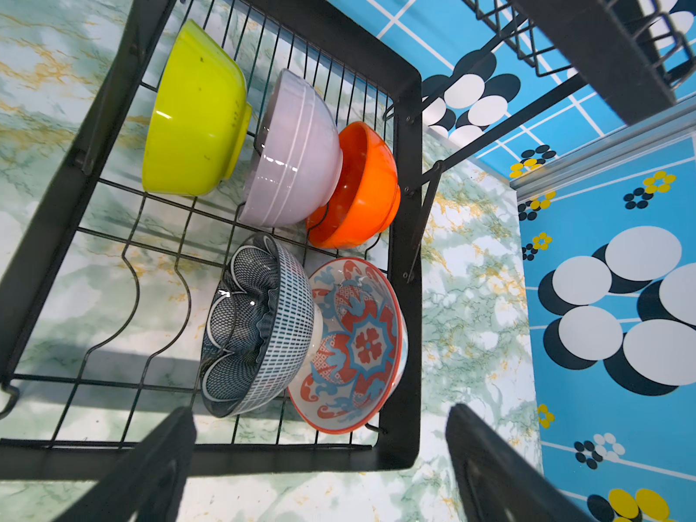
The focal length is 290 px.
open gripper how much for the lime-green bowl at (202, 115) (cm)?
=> About 6.0 cm, judging by the image.
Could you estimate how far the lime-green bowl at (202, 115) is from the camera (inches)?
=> It's roughly 7.0 in from the lens.
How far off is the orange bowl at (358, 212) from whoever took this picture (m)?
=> The orange bowl at (358, 212) sits about 0.229 m away.
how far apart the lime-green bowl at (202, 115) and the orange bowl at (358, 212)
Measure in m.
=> About 0.126 m.
